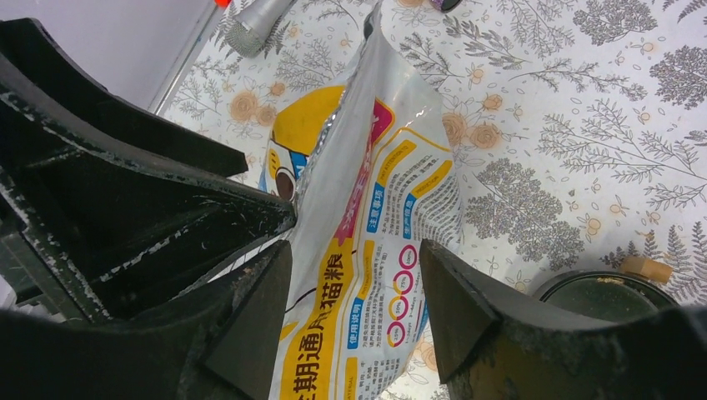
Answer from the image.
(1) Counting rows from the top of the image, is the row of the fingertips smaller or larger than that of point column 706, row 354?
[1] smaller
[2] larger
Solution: 1
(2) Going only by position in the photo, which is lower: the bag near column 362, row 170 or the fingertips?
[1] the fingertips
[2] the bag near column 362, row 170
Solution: 1
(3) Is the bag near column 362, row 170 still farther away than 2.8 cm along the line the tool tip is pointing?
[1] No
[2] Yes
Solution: 2
